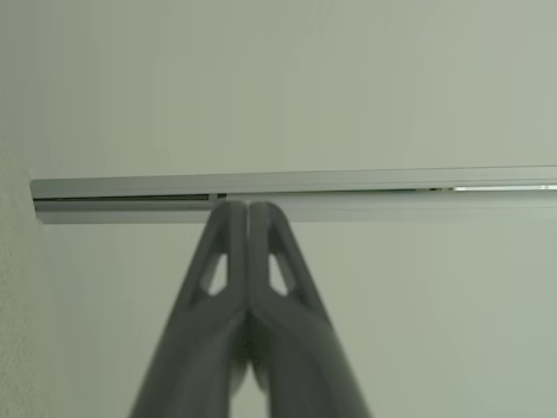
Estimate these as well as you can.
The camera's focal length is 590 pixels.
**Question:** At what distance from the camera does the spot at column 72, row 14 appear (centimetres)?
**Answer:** 63.9 centimetres.

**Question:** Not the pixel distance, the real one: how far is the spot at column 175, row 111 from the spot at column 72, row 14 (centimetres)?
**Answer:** 15.9 centimetres.

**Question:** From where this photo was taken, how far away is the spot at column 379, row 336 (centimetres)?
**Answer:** 86.4 centimetres.

